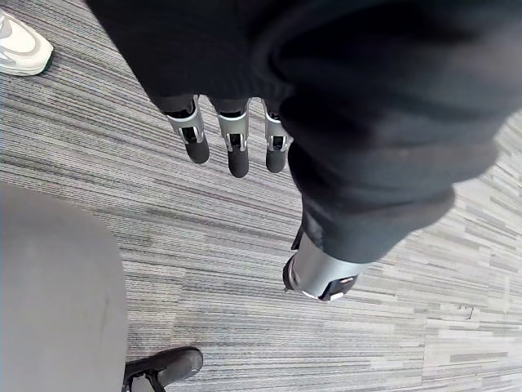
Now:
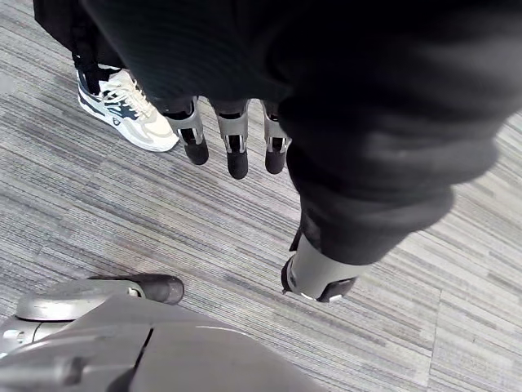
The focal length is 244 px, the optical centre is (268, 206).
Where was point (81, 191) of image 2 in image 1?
out of view
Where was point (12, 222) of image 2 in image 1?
out of view
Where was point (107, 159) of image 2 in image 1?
out of view
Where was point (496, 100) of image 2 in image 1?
on the gripper
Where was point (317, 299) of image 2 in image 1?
on the gripper
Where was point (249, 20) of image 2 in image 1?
on the gripper
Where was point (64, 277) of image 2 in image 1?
out of view
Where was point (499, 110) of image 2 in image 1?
on the gripper
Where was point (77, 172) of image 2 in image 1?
out of view
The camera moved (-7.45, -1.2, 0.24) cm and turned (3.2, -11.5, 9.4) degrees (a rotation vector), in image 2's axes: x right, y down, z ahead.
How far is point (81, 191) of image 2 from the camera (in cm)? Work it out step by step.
In image 1: out of view, so can't triangulate
Depth by eye ≈ 50.4 cm
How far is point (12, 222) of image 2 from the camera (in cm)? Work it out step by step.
In image 1: out of view, so can't triangulate
Depth by eye ≈ 46.3 cm
